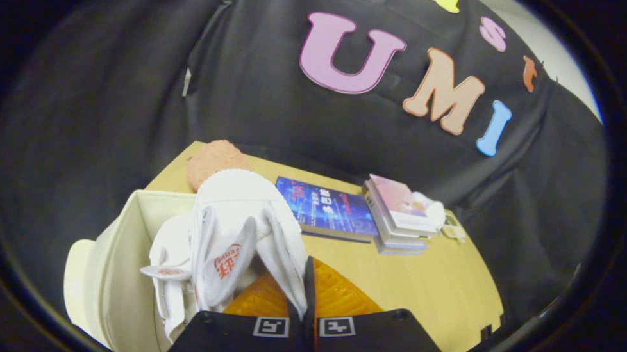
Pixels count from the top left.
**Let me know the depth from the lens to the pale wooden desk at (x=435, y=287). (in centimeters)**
around 40.7cm

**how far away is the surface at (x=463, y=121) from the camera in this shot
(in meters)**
around 0.711m

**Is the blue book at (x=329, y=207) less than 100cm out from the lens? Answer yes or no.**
yes

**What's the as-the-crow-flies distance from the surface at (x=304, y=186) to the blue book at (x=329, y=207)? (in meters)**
around 0.095m

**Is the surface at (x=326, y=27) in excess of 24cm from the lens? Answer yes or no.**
yes

